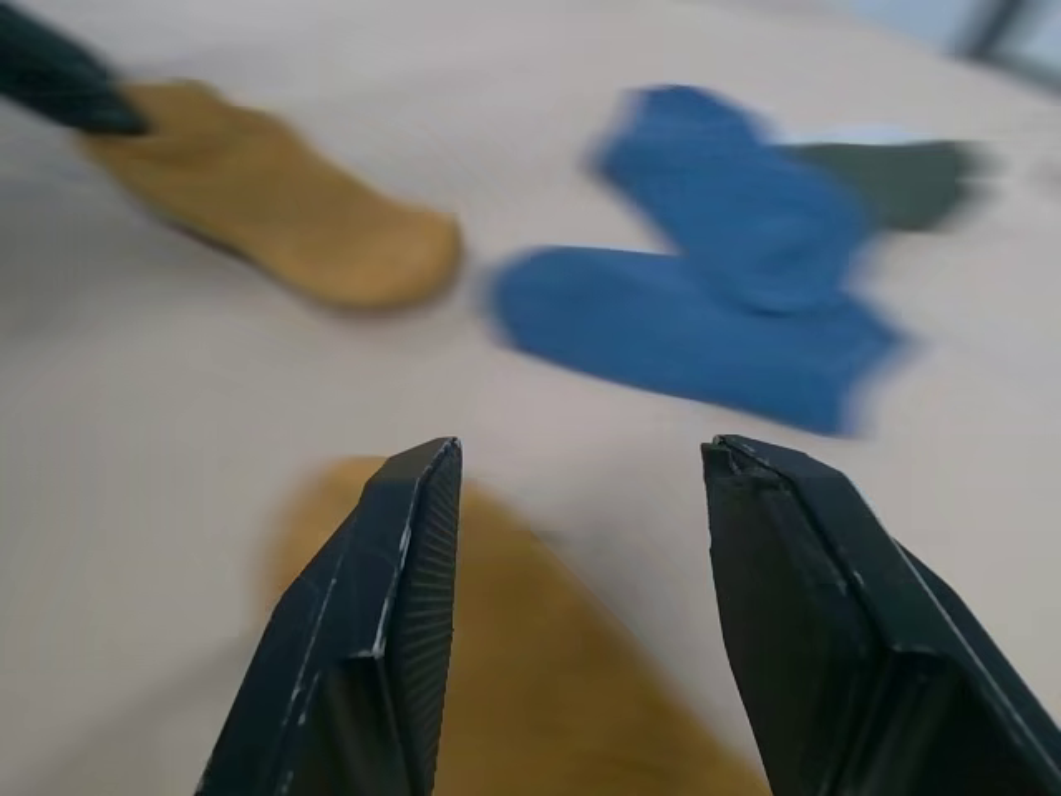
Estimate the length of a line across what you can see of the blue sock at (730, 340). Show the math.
Physical size ≈ 14.0 cm
Edge pixels: (498, 282), (862, 373)
Size in the image = sqrt((862 - 498)^2 + (373 - 282)^2) = 375 px
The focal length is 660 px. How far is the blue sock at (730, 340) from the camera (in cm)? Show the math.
Distance from the camera = focal length * physical size / size in the image = 660 * 14.0 / 375 = 24.6 cm
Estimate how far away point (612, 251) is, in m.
0.265
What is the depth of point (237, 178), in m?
0.264
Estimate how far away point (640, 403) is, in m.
0.229
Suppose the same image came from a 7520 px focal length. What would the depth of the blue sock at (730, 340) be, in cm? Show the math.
Distance from the camera = focal length * physical size / size in the image = 7520 * 14.0 / 375 = 280.7 cm
